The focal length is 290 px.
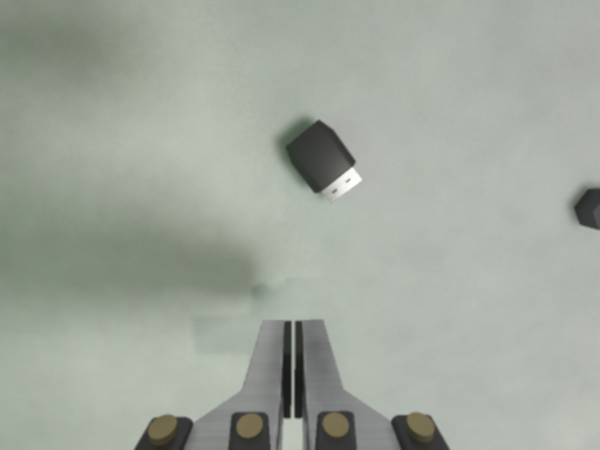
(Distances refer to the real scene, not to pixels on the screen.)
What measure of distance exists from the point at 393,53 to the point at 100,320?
16.2cm

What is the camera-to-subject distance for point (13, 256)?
11.8 centimetres

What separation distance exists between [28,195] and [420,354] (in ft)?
0.595

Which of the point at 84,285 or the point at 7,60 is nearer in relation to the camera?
the point at 7,60

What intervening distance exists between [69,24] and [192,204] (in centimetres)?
7.1

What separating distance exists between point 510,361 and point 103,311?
0.635ft

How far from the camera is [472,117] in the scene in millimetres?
113

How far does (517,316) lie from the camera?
0.454 ft

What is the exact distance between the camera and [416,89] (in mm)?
109

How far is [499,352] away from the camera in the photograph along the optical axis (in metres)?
0.143

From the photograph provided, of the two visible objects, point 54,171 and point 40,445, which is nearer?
point 54,171

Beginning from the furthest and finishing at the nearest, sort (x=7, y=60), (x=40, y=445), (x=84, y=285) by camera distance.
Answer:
(x=40, y=445) > (x=84, y=285) > (x=7, y=60)

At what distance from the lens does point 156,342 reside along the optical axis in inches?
5.21

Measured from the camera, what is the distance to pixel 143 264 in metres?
0.122

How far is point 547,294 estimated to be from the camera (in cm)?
13.6

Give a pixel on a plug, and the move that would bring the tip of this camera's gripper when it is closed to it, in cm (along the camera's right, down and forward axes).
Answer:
[322,161], offset (1.0, -6.1, 1.3)

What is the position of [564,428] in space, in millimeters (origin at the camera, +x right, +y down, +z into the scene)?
(144, 111, 159)

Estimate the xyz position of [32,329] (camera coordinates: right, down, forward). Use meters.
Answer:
(-0.117, 0.046, 0.128)
